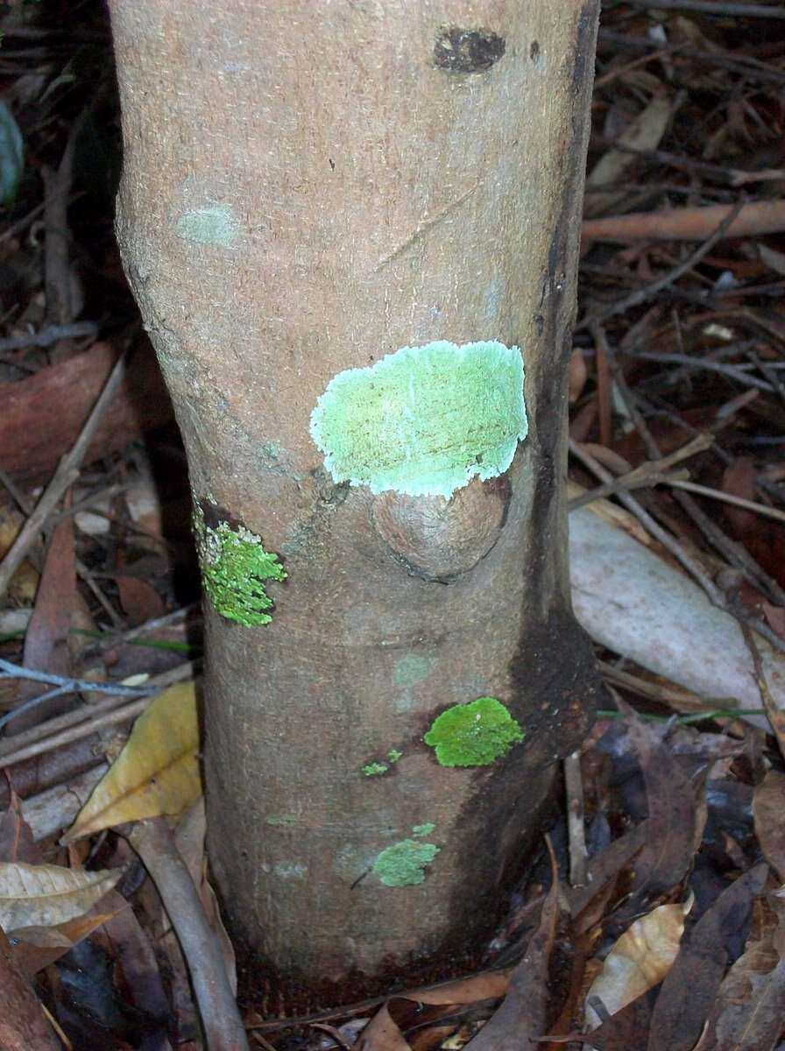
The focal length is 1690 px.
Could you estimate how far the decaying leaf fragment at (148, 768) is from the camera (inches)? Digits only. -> 27.6
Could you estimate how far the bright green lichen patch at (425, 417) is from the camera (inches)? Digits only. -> 20.0
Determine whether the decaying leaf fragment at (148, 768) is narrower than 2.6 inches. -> yes
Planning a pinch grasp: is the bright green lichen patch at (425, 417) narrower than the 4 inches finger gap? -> yes
